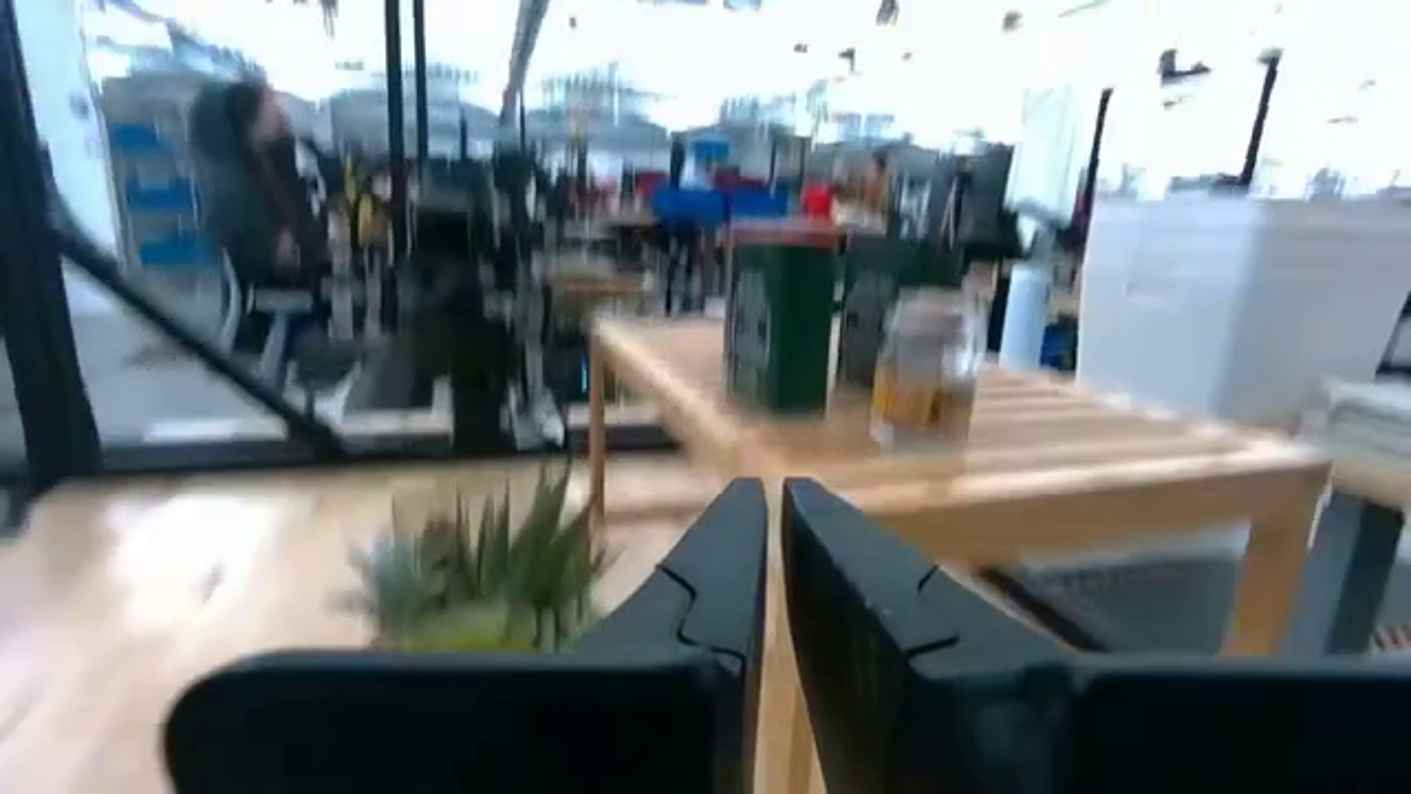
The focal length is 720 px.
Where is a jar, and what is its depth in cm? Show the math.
Pixel: (933, 345)
Edge pixels: (877, 360), (975, 379)
Apparent span = sqrt((975 - 877)^2 + (379 - 360)^2) = 100 px
True span ≈ 4.1 cm
Distance from the camera = focal length * true span / apparent span = 720 * 4.1 / 100 = 29.5 cm
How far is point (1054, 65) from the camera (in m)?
3.595
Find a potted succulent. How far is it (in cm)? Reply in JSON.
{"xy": [472, 583], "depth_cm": 33.7}
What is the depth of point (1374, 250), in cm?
102.8
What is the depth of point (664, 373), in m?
0.389
